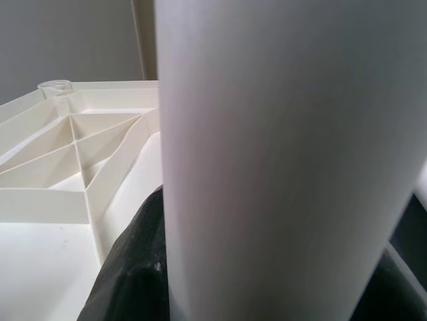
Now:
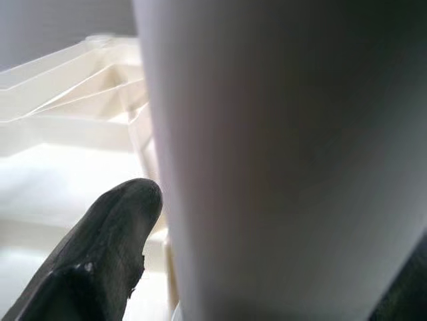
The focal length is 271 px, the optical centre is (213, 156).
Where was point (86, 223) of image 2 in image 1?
on the gripper
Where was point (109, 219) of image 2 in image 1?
on the gripper
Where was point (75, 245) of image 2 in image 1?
on the gripper
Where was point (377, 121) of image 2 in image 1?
out of view
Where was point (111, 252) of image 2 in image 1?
on the gripper
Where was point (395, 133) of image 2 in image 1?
out of view
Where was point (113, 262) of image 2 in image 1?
on the gripper
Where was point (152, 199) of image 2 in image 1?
on the gripper
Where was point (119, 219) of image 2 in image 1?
on the gripper
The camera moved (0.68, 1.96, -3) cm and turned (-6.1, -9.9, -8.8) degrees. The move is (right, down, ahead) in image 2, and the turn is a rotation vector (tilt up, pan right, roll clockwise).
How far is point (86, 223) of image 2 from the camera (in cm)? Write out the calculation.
In image 1: it moves with the camera, so can't triangulate
Estimated depth ≈ 6.6 cm
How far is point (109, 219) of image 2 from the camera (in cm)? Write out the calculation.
In image 1: it moves with the camera, so can't triangulate
Estimated depth ≈ 6.6 cm
